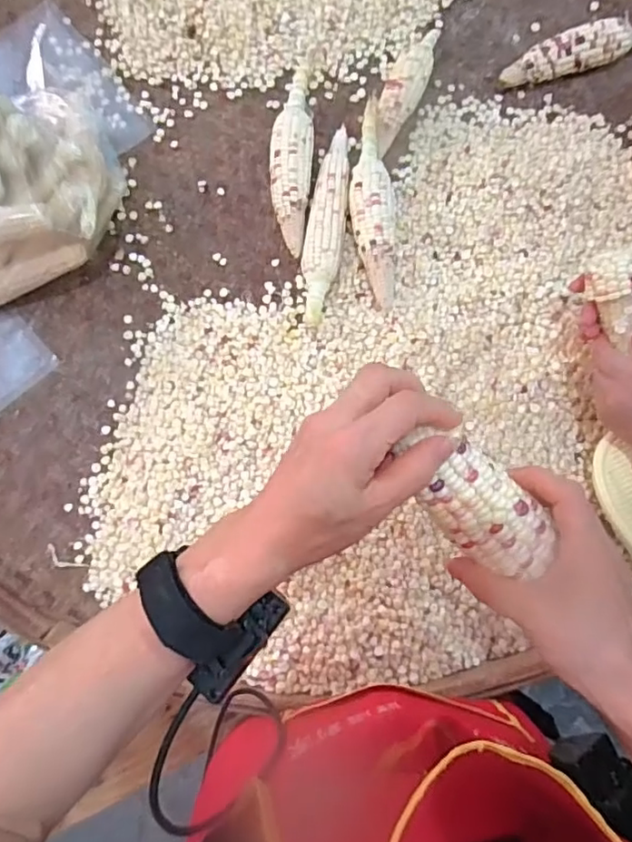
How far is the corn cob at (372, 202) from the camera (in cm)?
65.2
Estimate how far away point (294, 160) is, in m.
0.645
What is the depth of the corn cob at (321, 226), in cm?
65.5
